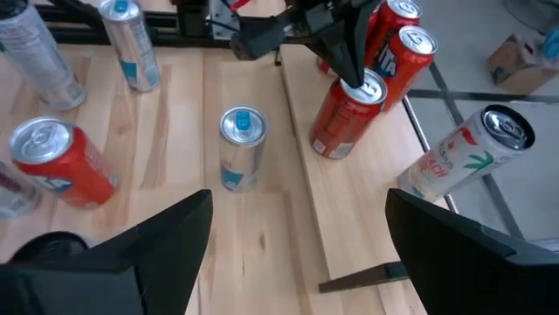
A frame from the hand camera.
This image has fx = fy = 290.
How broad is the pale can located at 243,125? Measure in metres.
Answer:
My estimate is 0.049 m.
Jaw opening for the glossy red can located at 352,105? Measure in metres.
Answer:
Approximately 0.060 m.
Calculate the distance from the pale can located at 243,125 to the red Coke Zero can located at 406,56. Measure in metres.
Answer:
I get 0.236 m.
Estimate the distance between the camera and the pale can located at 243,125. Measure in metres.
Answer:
The depth is 0.305 m.
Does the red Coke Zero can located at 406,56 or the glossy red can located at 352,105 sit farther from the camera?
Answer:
That would be the red Coke Zero can.
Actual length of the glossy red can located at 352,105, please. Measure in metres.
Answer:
Roughly 0.125 m.
